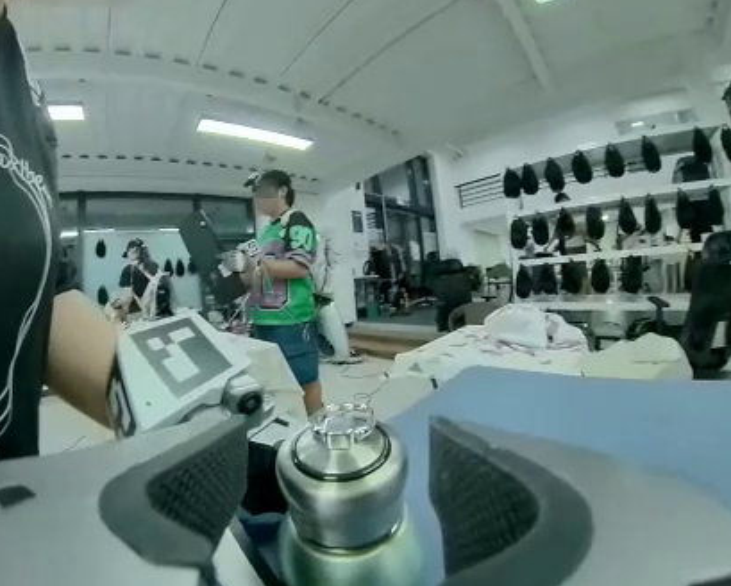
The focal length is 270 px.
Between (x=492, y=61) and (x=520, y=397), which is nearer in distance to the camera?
(x=520, y=397)

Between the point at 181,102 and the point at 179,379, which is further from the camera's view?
the point at 181,102

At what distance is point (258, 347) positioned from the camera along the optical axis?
3.479ft

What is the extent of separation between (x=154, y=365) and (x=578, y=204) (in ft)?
8.12

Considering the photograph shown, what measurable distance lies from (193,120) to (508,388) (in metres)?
3.32

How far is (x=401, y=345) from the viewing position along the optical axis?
319.7cm

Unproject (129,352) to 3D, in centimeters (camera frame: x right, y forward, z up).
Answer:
(-13.1, 11.6, -3.5)

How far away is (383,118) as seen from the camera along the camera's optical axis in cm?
287.0

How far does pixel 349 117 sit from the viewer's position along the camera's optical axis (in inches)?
106.83

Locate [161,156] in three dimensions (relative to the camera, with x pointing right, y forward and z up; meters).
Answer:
(-2.571, 2.646, 1.776)

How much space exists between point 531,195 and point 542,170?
29.5 centimetres

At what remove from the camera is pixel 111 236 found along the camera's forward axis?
265.2 cm

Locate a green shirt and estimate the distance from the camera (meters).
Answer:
(281, 290), 1.302 meters

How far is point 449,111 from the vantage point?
2801 millimetres

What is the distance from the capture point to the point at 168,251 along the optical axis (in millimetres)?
3232

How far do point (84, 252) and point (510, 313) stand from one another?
4.46m

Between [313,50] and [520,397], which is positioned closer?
[520,397]

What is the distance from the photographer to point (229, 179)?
3565 mm
